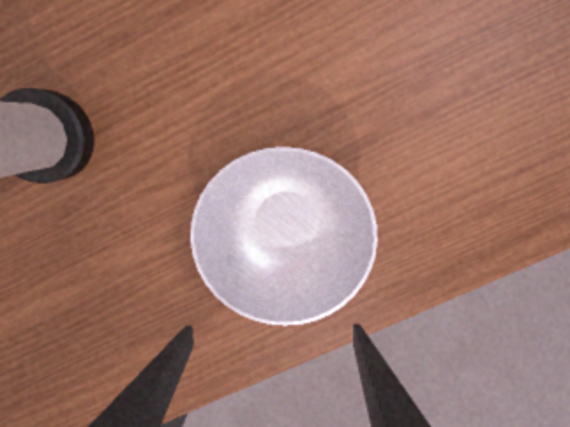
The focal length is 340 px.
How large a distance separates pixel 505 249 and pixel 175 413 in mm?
418

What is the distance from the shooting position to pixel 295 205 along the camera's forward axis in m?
0.34

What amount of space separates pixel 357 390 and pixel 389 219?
1.959 feet

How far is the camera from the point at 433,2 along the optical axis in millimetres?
289

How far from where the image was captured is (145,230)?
36.3 centimetres

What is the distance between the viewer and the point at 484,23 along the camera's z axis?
292mm

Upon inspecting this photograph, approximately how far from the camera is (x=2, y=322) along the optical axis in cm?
40.0

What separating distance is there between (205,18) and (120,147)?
0.15 metres

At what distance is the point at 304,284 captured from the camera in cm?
34.8

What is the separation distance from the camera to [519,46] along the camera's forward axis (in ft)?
0.97

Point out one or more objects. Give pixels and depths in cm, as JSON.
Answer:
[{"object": "bowl", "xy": [283, 235], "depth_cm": 35.4}]

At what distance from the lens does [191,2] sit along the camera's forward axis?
0.30 meters

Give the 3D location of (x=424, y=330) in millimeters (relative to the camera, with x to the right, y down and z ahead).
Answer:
(349, 290, 851)

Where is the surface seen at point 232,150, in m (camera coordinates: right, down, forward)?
(-0.053, -0.064, 0.336)

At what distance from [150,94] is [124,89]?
2.6 centimetres
